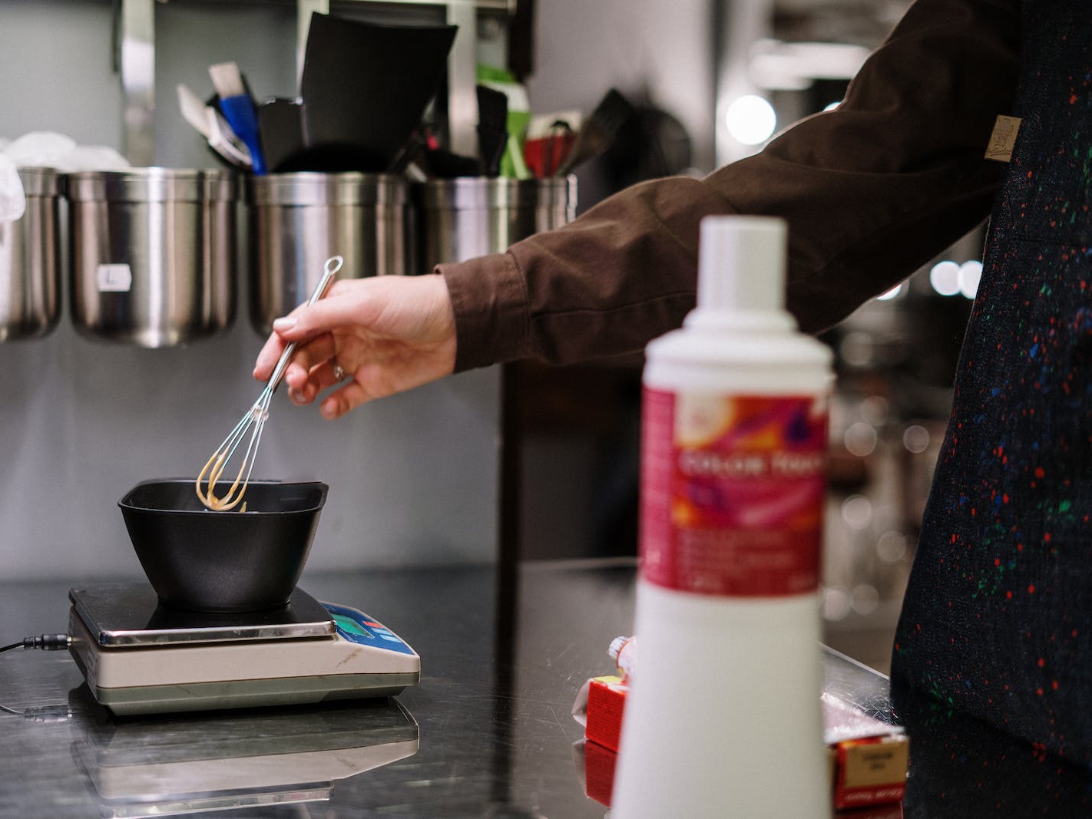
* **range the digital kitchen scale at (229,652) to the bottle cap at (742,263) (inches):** 16.6
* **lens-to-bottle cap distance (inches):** 32.1
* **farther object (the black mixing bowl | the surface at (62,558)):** surface at (62,558)
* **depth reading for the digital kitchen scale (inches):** 42.8
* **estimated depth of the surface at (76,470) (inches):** 57.5
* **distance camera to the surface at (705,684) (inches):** 32.3
